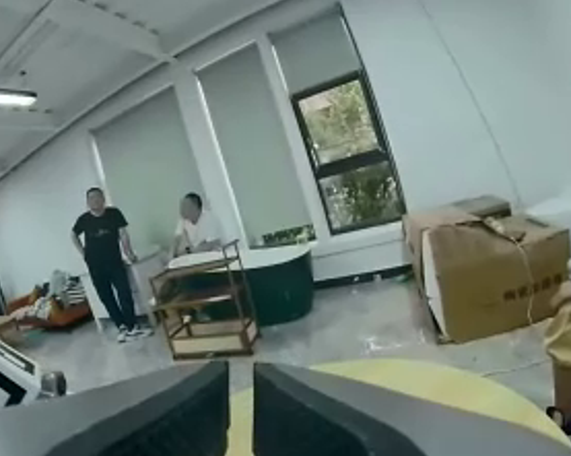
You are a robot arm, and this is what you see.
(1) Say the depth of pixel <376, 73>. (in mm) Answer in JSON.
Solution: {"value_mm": 2451}
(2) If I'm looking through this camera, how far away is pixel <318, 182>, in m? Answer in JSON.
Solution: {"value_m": 2.947}
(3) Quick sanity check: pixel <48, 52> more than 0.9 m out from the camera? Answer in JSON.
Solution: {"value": true}
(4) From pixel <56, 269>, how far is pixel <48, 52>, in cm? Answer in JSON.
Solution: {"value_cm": 311.3}
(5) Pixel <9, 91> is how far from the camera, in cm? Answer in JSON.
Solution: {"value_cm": 186.8}
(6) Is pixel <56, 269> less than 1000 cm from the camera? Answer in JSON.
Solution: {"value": true}
